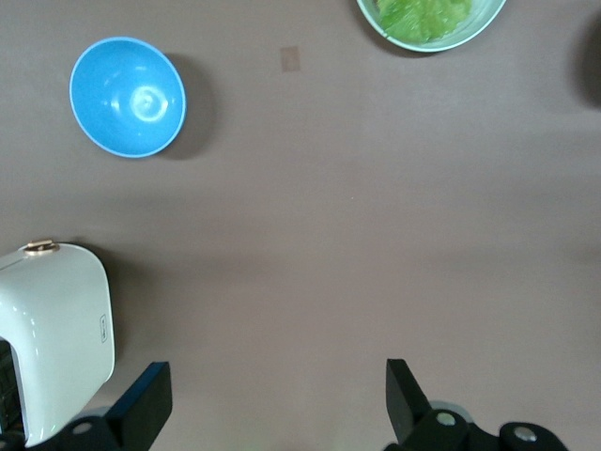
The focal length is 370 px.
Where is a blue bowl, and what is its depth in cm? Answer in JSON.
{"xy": [126, 88], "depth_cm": 45.8}
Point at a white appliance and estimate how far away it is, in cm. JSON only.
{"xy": [54, 300], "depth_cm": 42.6}
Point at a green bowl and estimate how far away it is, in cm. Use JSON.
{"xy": [466, 33], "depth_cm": 44.4}
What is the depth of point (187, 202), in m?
0.510
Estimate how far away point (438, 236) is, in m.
0.531
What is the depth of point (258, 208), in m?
0.514
